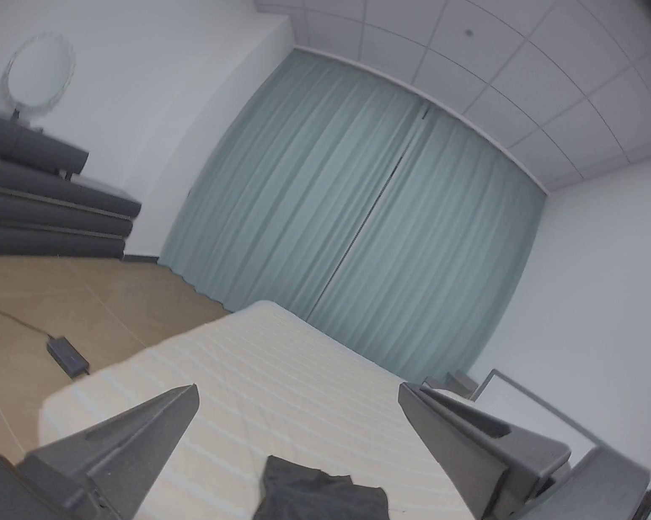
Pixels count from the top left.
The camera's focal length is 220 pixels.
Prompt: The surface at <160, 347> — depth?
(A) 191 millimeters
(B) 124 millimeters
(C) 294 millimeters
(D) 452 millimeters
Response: D

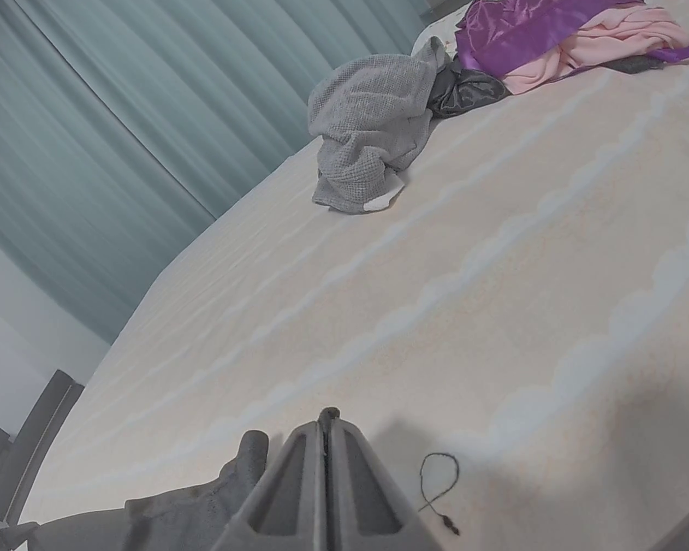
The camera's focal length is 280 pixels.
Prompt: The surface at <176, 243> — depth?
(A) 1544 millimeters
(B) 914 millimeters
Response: A

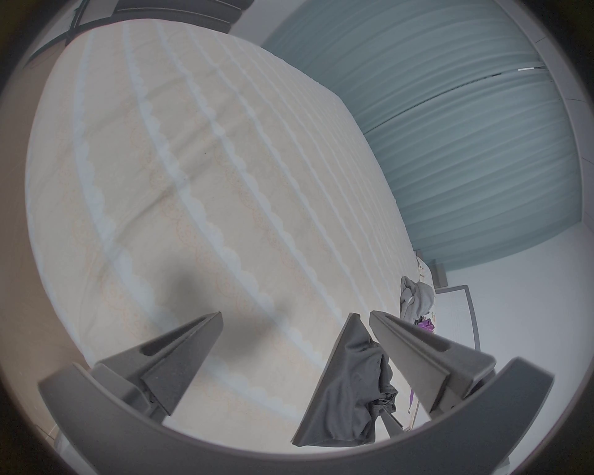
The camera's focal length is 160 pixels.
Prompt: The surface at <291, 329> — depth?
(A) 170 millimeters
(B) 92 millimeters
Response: A

